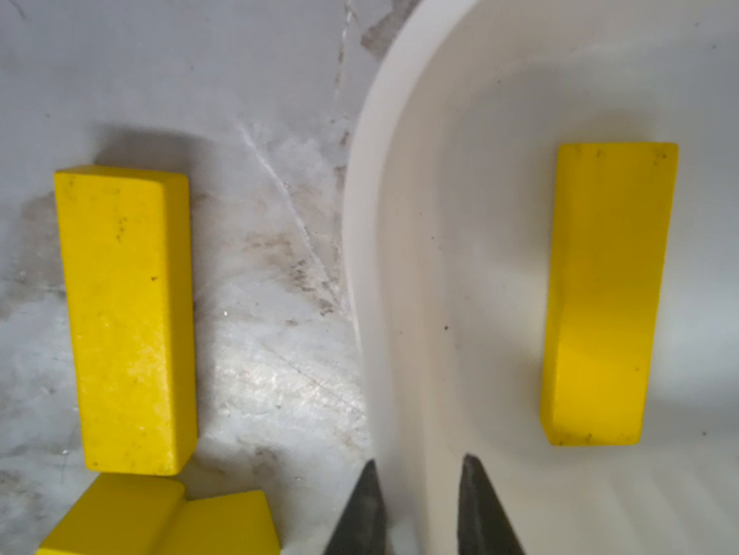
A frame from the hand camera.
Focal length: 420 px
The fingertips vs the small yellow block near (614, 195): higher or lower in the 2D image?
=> lower
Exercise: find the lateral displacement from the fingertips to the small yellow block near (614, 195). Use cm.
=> right: 5.1 cm
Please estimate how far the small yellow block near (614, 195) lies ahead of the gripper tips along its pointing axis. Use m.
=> 0.047 m
